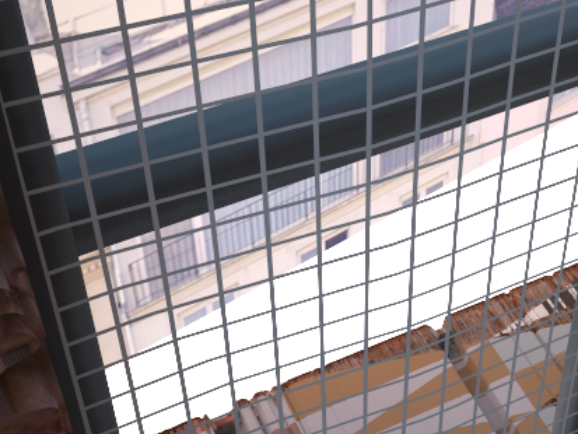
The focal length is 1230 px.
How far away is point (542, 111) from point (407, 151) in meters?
1.02

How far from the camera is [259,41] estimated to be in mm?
5409

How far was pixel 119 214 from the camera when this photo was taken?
45 centimetres

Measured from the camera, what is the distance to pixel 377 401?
2.89 feet

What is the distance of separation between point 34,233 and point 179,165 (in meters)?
0.06

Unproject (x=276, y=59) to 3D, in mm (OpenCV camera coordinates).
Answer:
(-57, -707, 5541)

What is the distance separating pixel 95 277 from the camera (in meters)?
5.80

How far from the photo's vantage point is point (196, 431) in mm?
872

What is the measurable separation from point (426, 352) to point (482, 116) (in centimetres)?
43

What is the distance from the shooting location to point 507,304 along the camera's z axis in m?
0.93

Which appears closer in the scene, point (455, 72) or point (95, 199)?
point (95, 199)

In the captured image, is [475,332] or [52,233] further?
[475,332]

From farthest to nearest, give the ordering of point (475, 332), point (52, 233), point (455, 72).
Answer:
1. point (475, 332)
2. point (455, 72)
3. point (52, 233)

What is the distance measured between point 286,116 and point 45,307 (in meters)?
0.11

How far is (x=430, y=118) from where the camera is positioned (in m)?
0.48

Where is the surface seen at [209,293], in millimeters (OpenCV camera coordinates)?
(-389, 373, 6356)

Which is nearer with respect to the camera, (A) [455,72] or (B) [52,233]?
(B) [52,233]

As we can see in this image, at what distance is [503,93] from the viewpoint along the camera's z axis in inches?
19.2

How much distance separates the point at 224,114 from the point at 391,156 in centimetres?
607

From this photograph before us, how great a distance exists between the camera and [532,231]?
52 cm

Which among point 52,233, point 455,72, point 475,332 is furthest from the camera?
point 475,332

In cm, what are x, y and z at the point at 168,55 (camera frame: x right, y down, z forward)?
(-49, -67, 517)

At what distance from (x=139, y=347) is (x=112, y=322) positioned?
30 cm
